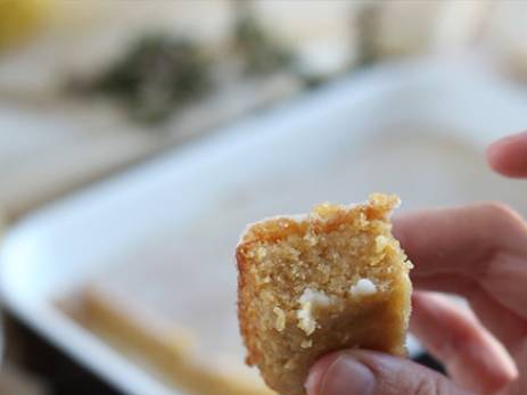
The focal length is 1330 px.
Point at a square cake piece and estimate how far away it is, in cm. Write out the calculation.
Position in the image: (321, 289)
Endpoints: (248, 358), (398, 200)
Size in the image = √((398 − 248)² + (358 − 200)²) = 218 px
Real size ≈ 5.2 cm
Distance from the camera = focal length × real size / size in the image = 1330 × 5.2 / 218 = 31.7 cm
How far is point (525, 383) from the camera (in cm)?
40.4
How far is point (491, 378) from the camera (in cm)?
41.8
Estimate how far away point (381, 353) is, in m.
0.333
